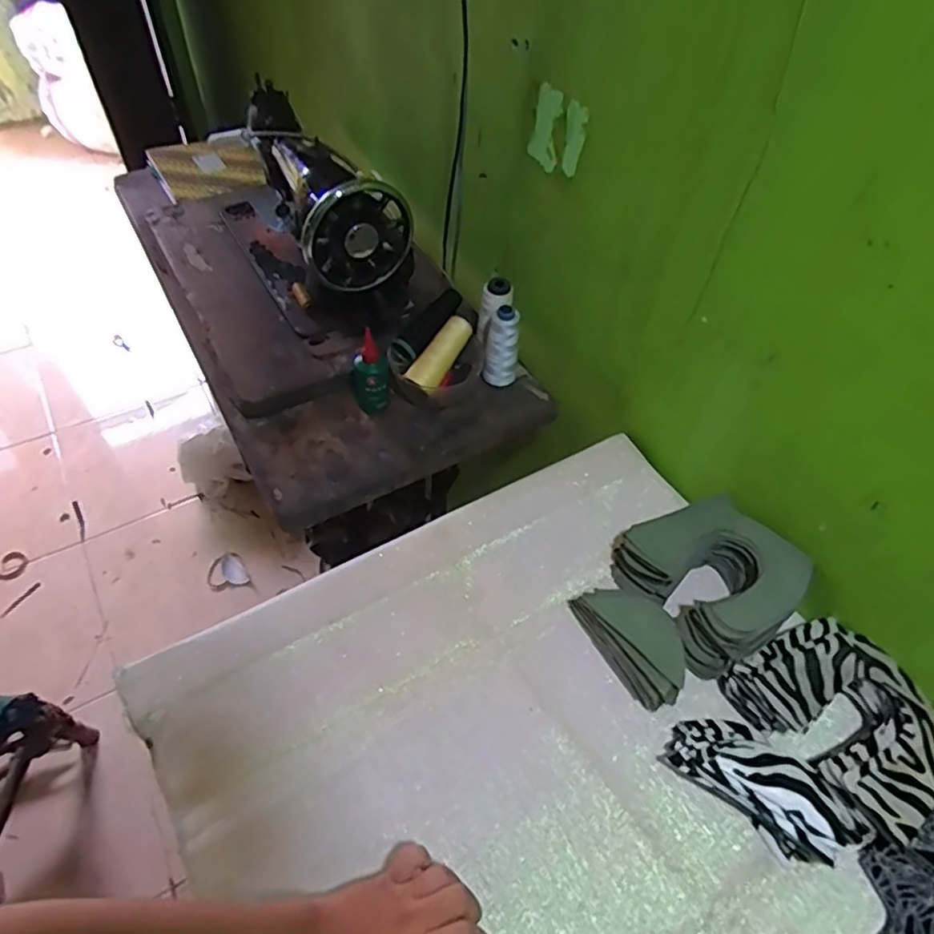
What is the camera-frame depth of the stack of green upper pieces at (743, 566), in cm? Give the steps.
Edges: (633, 525), (746, 657)
Actual span across the view ≈ 17.6 cm
Span in pixels = √((746 − 633)² + (657 − 525)²) = 174 px
Focal length ≈ 620 px
Depth = focal length × actual span ÷ span in pixels = 620 × 17.6 ÷ 174 = 62.7 cm
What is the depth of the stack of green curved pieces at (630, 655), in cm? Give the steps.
Edges: (593, 590), (674, 703)
Actual span across the view ≈ 13.3 cm
Span in pixels = √((674 − 593)² + (703 − 590)²) = 139 px
Depth = focal length × actual span ÷ span in pixels = 620 × 13.3 ÷ 139 = 59.3 cm
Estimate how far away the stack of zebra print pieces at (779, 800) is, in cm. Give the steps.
Edges: (679, 722), (846, 850)
Actual span across the view ≈ 17.5 cm
Span in pixels = √((846 − 679)² + (850 − 722)²) = 210 px
Depth = focal length × actual span ÷ span in pixels = 620 × 17.5 ÷ 210 = 51.7 cm
